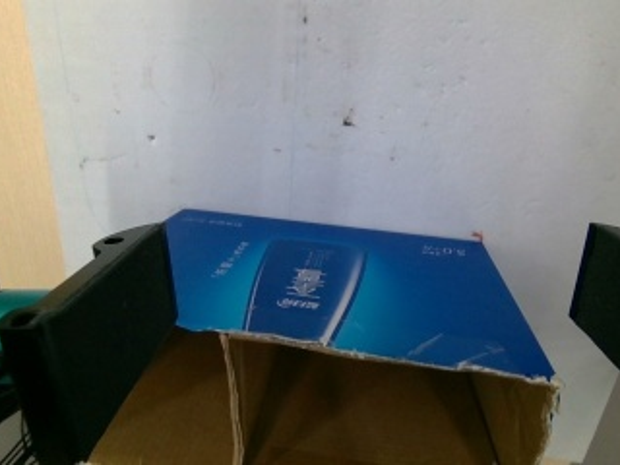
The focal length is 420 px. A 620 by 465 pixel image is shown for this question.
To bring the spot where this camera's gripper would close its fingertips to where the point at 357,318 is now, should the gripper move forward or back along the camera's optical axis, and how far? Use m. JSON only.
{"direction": "forward", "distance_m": 0.097}

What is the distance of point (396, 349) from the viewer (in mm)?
185

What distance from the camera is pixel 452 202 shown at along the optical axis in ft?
1.045

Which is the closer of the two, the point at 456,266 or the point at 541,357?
the point at 541,357

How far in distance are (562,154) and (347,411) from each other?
23.8cm

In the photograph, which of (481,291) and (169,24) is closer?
(481,291)

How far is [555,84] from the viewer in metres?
0.280

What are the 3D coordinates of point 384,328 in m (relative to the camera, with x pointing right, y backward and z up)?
(0.036, -0.202, -0.046)

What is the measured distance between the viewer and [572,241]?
31.5 centimetres

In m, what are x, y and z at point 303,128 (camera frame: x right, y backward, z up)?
(-0.005, -0.316, 0.078)

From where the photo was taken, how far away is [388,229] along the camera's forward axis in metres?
0.333

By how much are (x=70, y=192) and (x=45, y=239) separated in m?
0.069

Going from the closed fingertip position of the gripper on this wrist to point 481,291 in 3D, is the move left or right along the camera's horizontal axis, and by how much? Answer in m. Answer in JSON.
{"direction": "right", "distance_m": 0.086}

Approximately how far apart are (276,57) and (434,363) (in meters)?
0.233

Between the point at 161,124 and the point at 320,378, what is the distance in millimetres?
226

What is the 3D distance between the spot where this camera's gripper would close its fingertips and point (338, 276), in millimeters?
142

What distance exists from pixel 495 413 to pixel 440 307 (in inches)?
3.61

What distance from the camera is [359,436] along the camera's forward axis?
0.847 ft

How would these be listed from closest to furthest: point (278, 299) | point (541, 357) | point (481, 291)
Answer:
point (541, 357) < point (278, 299) < point (481, 291)

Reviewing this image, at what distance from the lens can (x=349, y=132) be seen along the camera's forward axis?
0.312m

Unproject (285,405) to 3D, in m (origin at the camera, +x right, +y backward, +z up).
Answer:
(-0.016, -0.281, -0.116)

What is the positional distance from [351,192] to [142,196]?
6.80 inches

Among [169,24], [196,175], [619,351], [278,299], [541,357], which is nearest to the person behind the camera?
[619,351]

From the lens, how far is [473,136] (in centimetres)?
30.0

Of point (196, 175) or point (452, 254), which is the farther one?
point (196, 175)

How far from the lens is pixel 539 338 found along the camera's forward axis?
0.347m

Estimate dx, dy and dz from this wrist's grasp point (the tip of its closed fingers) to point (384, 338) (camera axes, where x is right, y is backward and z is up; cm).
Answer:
(1.8, -8.3, -4.7)
